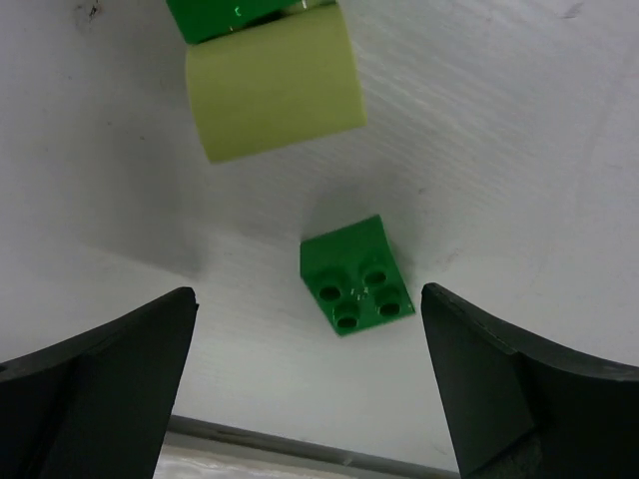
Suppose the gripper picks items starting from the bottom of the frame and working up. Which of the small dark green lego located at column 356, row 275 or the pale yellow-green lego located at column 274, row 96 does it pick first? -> the small dark green lego
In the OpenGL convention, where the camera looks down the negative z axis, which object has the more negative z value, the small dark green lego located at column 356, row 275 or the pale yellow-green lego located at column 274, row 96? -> the small dark green lego
